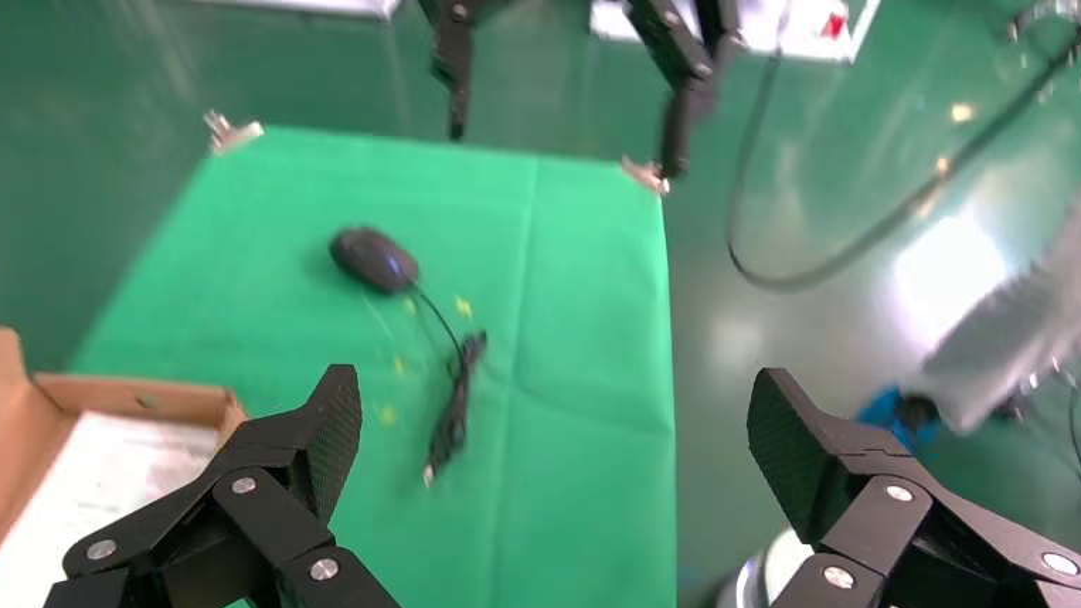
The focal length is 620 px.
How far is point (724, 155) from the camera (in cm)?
195.3
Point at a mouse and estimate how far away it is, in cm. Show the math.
Pixel: (371, 258)
Endpoints: (333, 238), (416, 280)
Size in pixels = sqrt((416 - 333)**2 + (280 - 238)**2) = 93 px
Physical size ~ 10.0 cm
Depth = focal length * physical size / size in pixels = 620 * 10.0 / 93 = 66.7 cm
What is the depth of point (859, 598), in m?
0.081
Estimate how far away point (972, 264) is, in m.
1.724
